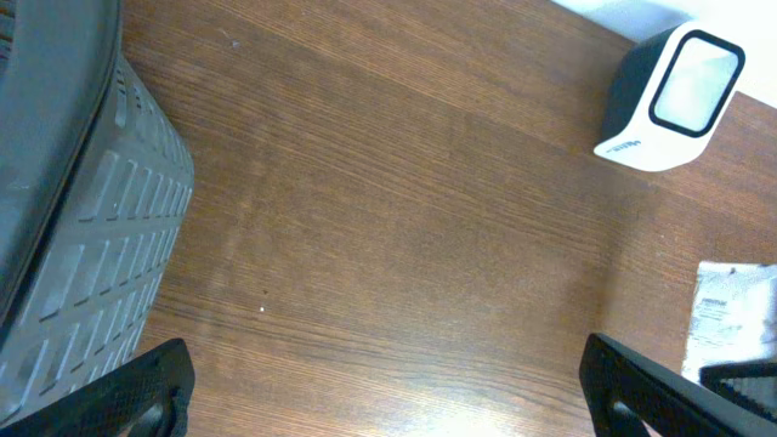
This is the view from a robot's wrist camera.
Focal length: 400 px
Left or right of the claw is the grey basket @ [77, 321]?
left
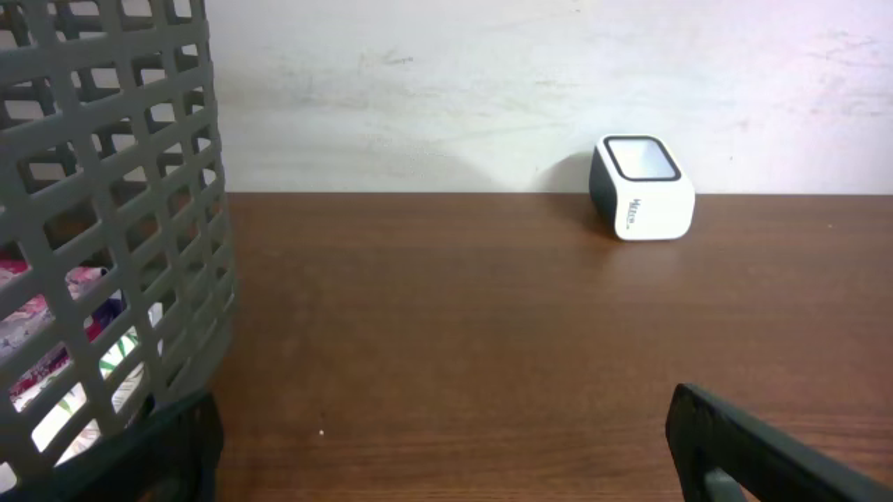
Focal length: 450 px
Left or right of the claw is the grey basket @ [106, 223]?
left
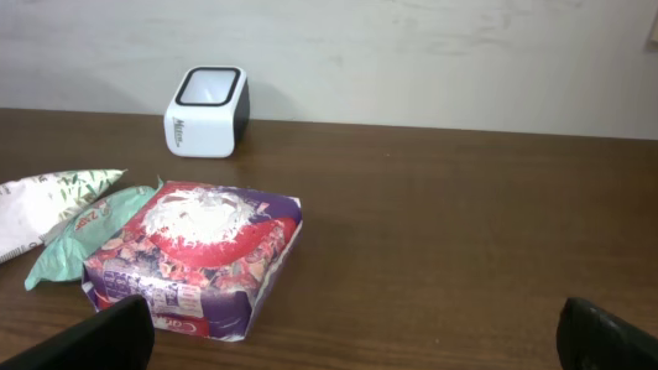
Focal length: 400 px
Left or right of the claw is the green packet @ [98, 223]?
left
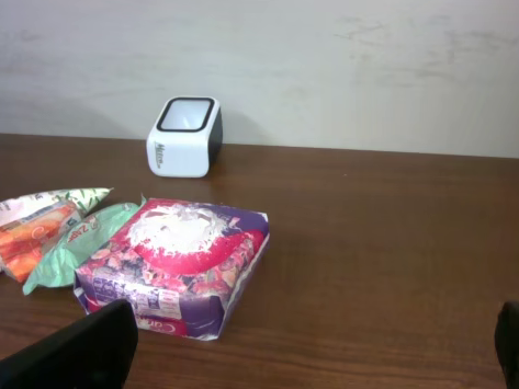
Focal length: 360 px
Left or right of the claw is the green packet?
left
